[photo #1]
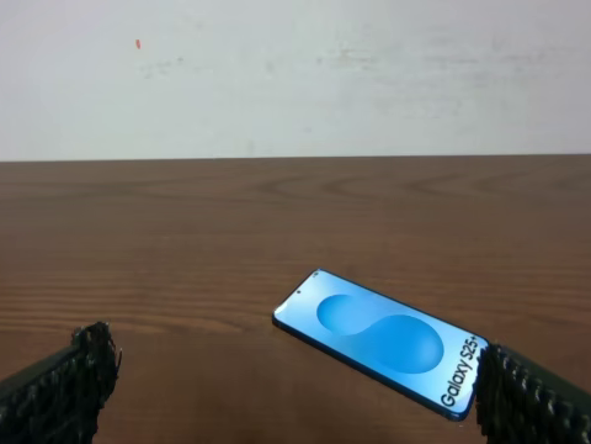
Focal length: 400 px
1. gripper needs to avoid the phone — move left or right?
left
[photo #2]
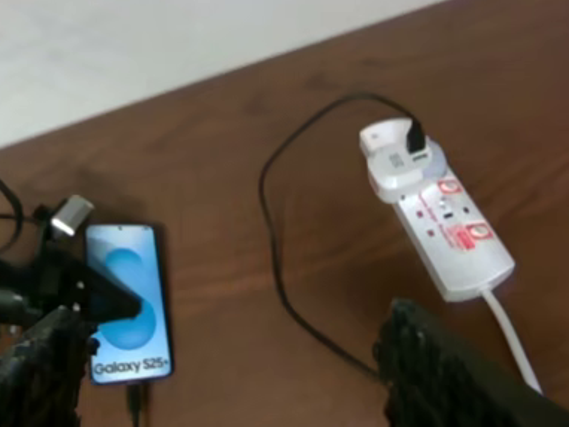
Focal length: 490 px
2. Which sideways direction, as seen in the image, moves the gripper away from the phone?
right
